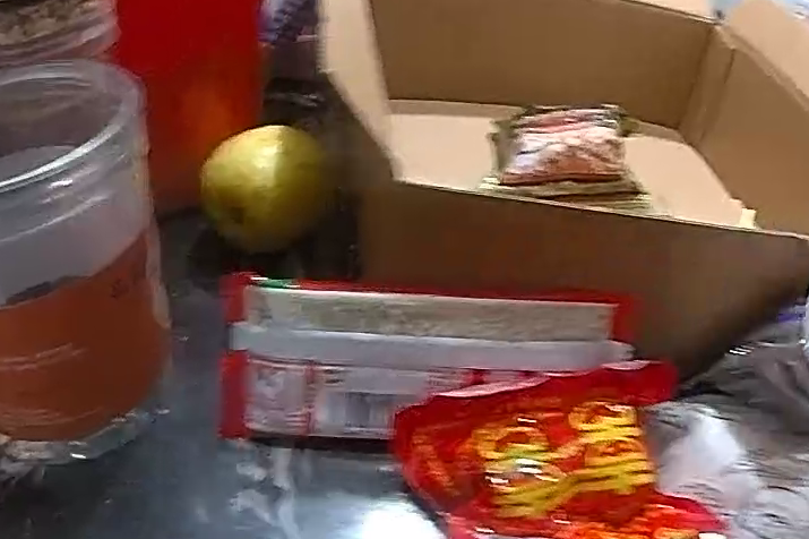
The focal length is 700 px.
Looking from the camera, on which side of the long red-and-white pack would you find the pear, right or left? Left
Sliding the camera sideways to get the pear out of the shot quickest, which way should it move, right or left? Right
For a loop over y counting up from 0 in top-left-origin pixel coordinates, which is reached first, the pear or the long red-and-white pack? The pear
